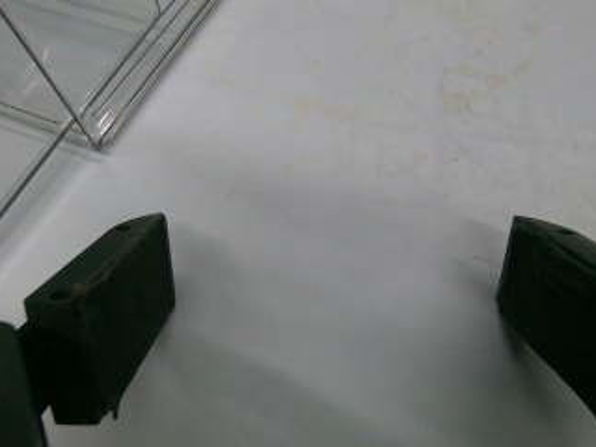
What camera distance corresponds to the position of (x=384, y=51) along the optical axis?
14.5 centimetres

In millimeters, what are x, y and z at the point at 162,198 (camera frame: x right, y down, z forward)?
(-39, -7, 118)

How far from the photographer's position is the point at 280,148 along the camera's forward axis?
126 millimetres

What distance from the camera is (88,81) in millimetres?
138

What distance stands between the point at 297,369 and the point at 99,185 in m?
0.078

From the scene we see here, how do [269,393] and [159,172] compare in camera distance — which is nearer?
[269,393]

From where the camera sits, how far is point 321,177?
0.122 m

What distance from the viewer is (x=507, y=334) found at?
0.318ft

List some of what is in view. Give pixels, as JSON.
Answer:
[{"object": "clear box", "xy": [47, 64]}]

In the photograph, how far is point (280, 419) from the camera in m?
0.094

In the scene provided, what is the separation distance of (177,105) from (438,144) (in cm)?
8.5

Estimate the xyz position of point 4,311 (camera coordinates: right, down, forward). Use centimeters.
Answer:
(-7.5, 2.3, 10.4)

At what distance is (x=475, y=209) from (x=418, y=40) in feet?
0.231

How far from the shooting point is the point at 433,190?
0.393 feet

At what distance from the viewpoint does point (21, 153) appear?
0.413ft

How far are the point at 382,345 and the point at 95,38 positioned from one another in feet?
0.475

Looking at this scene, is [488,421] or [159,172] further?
[159,172]

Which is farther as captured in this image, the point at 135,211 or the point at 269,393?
the point at 135,211
